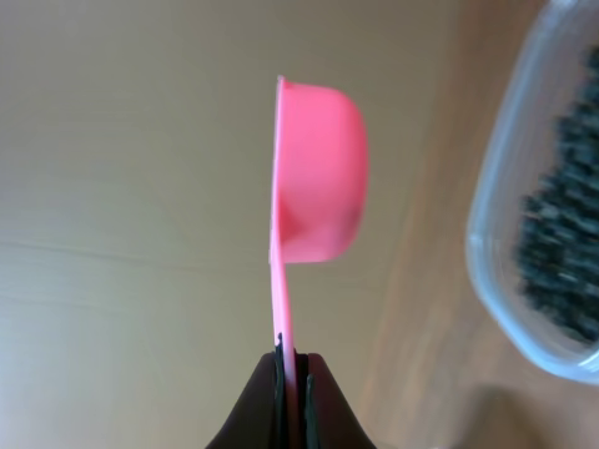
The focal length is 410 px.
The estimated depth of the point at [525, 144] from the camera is 211 mm.
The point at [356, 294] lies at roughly 610 mm from the camera.
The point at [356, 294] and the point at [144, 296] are 314 mm apart.
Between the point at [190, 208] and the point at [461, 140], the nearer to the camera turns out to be the point at [461, 140].
